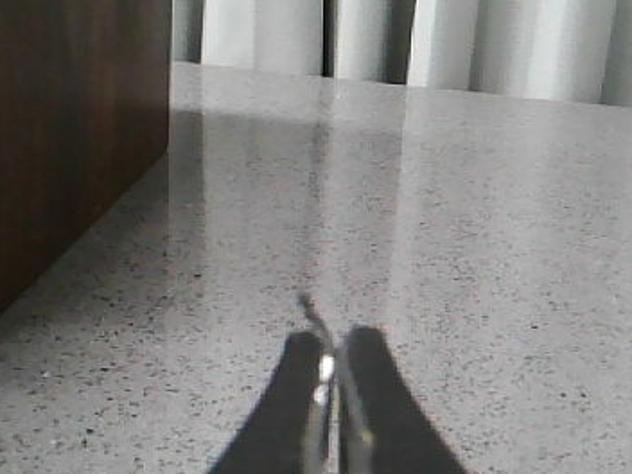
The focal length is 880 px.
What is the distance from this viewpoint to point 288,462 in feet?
0.275

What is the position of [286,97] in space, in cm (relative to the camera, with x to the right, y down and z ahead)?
(-2.4, -11.0, 69.0)

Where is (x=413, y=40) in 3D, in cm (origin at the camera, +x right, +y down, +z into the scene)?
(8.4, -16.8, 73.7)

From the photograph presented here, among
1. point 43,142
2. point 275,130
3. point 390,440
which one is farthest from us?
point 275,130

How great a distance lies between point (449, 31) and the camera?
738 millimetres

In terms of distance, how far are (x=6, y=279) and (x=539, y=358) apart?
0.687ft

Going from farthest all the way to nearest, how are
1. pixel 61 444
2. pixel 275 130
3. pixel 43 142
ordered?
pixel 275 130, pixel 43 142, pixel 61 444

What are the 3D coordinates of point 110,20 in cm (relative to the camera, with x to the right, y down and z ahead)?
(-9.8, -10.4, 41.7)

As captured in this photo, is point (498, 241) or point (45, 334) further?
point (498, 241)

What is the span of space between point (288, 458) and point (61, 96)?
0.317 metres

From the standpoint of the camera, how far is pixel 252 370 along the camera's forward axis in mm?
328

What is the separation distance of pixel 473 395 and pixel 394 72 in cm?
49.7

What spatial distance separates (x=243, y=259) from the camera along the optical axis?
41.3 centimetres

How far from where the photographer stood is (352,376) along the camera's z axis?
100 millimetres

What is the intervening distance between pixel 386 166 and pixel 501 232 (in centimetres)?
11.5

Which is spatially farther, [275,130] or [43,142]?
[275,130]

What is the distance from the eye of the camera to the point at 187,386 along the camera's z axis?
316mm

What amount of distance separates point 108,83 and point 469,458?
0.251m

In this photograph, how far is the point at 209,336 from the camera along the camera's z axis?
1.144ft

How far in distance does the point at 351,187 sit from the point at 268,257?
4.39 inches

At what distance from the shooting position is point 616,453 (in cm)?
29.5

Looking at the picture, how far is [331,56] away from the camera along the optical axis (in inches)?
30.37
